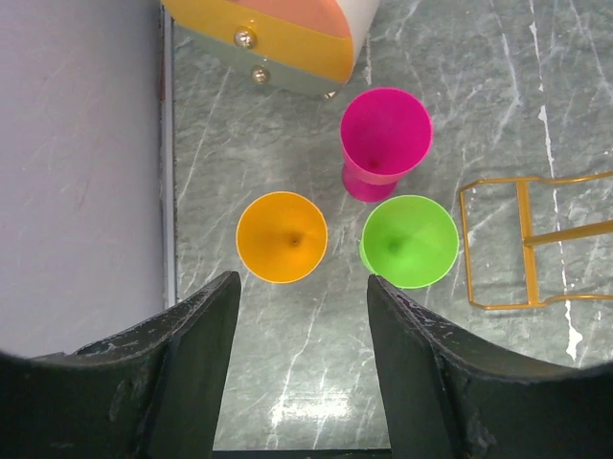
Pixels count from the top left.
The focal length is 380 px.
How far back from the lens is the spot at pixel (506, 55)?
I'd estimate 49.9 centimetres.
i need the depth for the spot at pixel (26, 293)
It's about 30.9 centimetres away.
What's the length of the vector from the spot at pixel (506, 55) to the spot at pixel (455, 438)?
Best guess: 56.9 centimetres.
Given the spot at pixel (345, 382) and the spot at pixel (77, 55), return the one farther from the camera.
Farther: the spot at pixel (345, 382)
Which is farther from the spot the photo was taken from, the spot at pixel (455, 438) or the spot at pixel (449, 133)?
That's the spot at pixel (449, 133).
